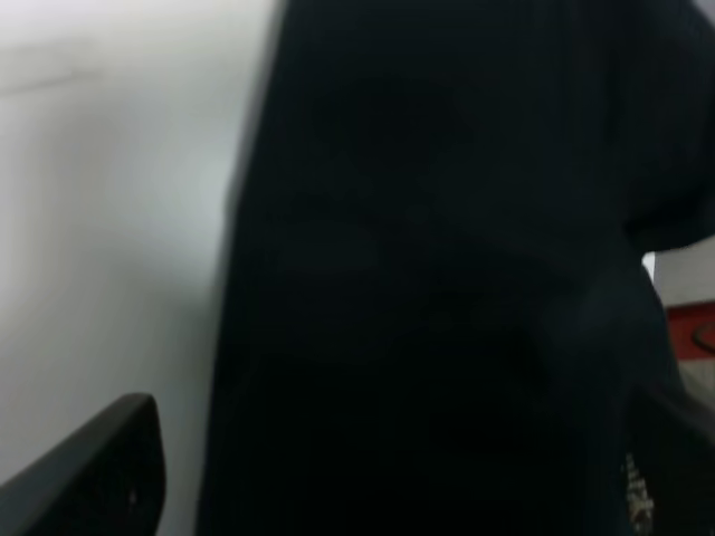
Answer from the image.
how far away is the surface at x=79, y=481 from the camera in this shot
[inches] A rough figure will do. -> 4 inches.
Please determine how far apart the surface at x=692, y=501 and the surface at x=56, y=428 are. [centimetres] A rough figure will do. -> 12 centimetres.
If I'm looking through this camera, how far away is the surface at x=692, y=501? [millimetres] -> 103 millimetres.
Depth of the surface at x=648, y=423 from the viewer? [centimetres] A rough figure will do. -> 12 centimetres.
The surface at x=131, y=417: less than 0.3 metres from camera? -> Yes.
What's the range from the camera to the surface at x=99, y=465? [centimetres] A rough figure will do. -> 10 centimetres.
